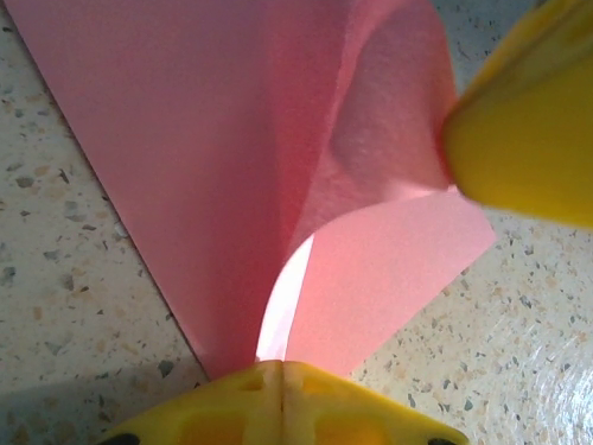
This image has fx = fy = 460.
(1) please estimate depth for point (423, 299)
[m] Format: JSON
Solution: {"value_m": 0.125}
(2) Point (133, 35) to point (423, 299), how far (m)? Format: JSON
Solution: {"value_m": 0.097}
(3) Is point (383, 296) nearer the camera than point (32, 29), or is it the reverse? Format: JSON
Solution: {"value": "point (32, 29)"}
